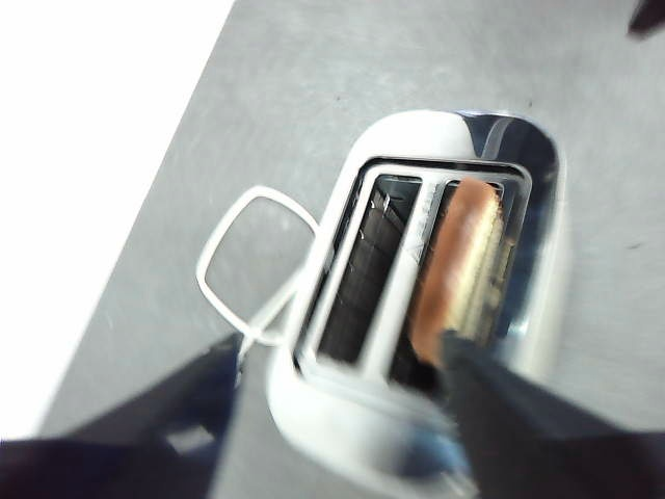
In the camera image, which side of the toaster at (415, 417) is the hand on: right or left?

left

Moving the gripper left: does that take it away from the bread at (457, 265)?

yes

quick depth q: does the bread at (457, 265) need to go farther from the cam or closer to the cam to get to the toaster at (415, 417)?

closer

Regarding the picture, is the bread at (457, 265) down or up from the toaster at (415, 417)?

up

